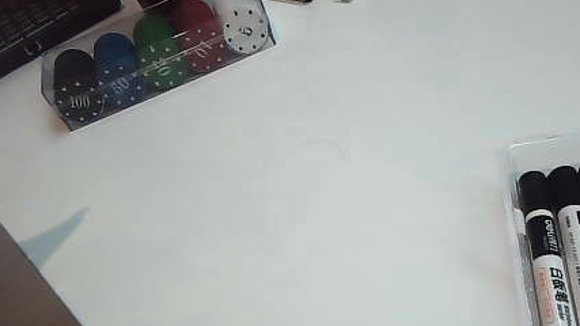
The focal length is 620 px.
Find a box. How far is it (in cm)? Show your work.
Position in the image: (114, 67)
Edge pixels: (44, 97), (263, 5)
Span in pixels = √((263 - 44)² + (97 - 5)²) = 238 px
Physical span ≈ 20.5 cm
Depth = focal length · physical span / span in pixels = 620 · 20.5 / 238 = 53.4 cm
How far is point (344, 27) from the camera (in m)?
0.543
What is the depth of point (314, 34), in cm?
55.0
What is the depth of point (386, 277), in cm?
36.1
